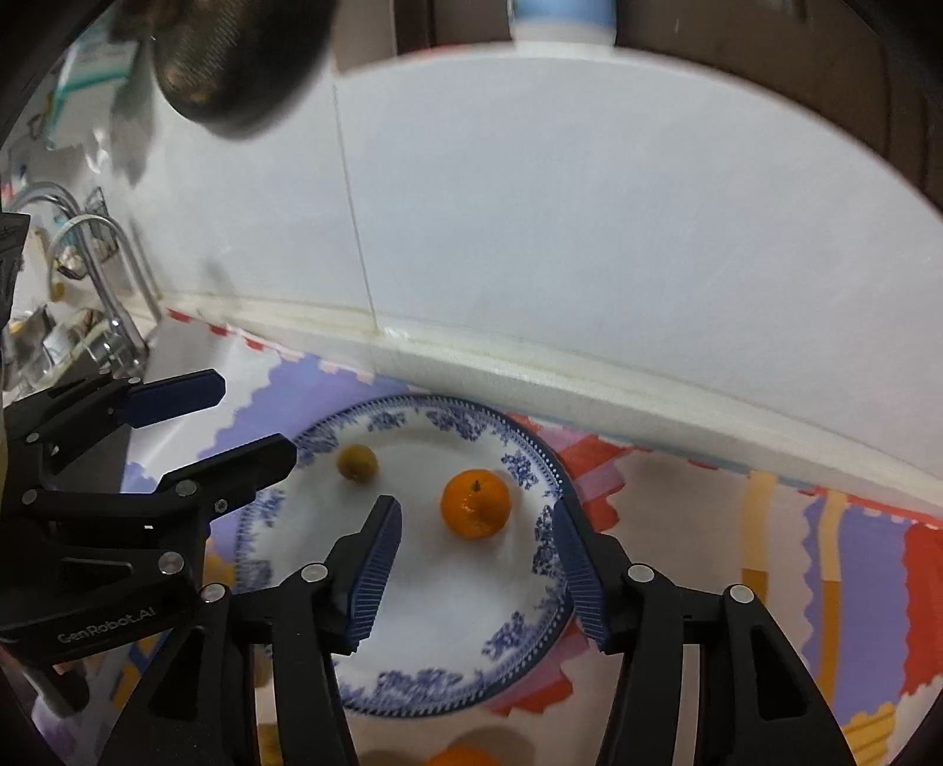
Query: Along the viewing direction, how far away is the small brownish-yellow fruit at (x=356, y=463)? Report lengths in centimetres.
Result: 22 centimetres
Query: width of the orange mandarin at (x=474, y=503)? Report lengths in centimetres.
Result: 4 centimetres
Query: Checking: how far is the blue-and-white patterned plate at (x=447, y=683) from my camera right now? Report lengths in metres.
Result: 0.14 metres
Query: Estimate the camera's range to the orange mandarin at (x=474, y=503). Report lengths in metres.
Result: 0.19 metres
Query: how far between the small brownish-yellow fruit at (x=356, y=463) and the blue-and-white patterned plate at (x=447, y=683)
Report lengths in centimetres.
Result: 14 centimetres
